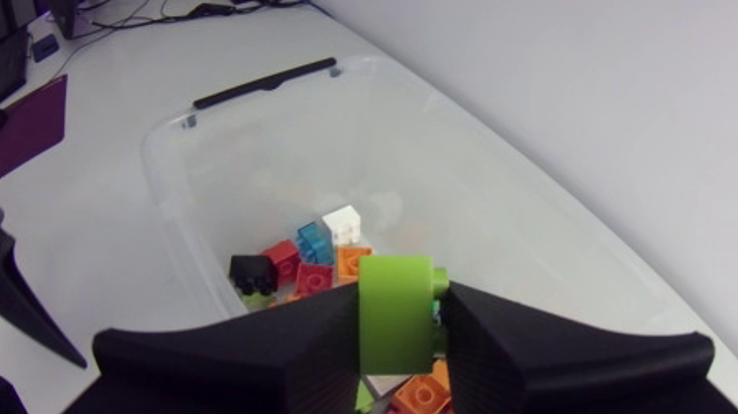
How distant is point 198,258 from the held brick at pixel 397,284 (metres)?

Close to 0.096 m.

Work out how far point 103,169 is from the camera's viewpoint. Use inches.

Maybe 15.9 in.

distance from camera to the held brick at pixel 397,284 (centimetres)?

Around 10.0 cm.

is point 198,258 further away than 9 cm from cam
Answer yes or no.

yes

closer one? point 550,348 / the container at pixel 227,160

Pretty sure it's point 550,348.

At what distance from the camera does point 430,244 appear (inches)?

That's 11.8 in.

